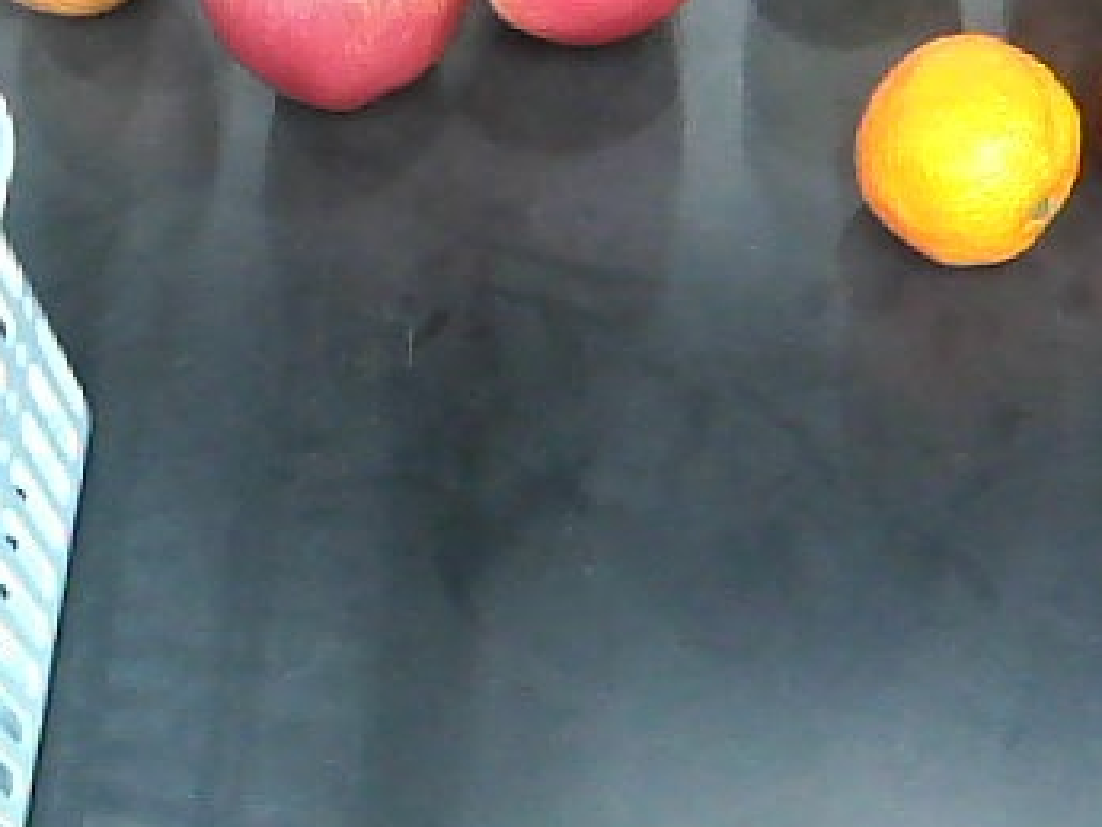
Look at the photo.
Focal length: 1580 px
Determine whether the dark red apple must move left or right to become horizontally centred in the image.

right

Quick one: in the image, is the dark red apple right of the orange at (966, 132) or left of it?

left

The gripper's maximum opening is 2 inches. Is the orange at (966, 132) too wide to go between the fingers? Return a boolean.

true

